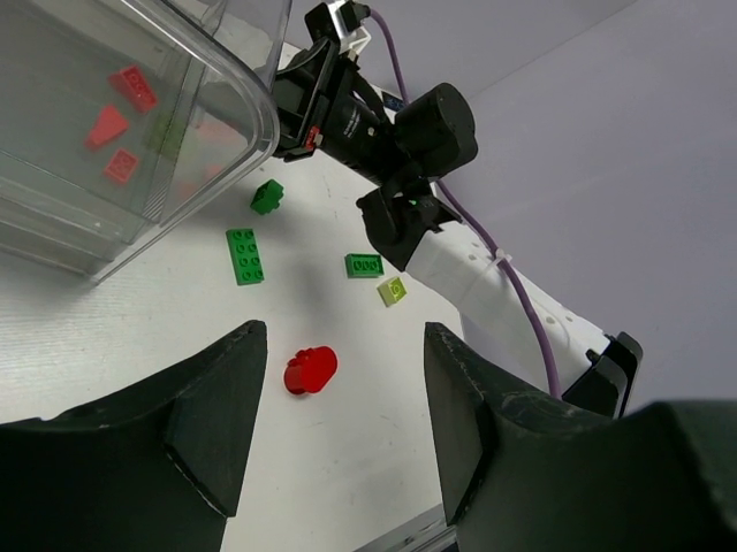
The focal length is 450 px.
<question>What is the depth gap between the gripper fingertips and the green brick at (242, 240), along the approach direction only? Measure in inches. A rough figure will do. Leave out the unit.</question>
<answer>11</answer>
<question>Say whether the small red lego at (308, 373) is less than 24 inches from the pincer tips.</question>
<answer>yes</answer>
<question>Which way is the green brick at (242, 240) from the fingertips, left or right, and how far? Measure in inches. A rough figure will do. Leave out the unit. Positive means left.</question>
<answer>+5</answer>
